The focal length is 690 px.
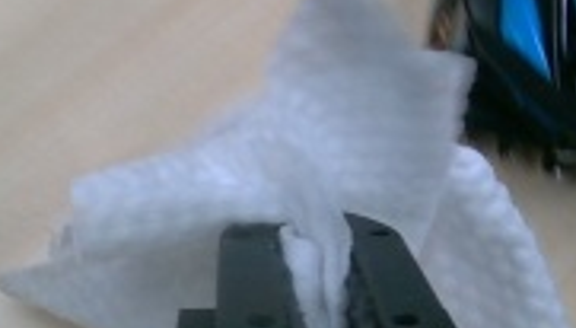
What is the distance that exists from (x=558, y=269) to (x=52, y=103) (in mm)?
119

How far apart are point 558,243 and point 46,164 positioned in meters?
0.116

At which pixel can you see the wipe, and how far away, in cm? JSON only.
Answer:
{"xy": [345, 135], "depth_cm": 11.3}

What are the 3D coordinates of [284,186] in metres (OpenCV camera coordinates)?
(-0.001, 0.003, 0.096)

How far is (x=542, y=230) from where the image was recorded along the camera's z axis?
0.162 meters

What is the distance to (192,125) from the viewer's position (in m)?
0.156

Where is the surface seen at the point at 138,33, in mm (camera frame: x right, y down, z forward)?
(-36, -31, 166)

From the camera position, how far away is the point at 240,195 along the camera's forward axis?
93mm

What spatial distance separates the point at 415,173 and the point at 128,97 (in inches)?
2.96

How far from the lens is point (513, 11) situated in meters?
0.153

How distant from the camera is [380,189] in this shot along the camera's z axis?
0.351 feet

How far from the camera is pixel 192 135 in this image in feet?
0.509

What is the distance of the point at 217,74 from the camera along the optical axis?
0.164 metres

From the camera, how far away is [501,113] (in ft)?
0.495
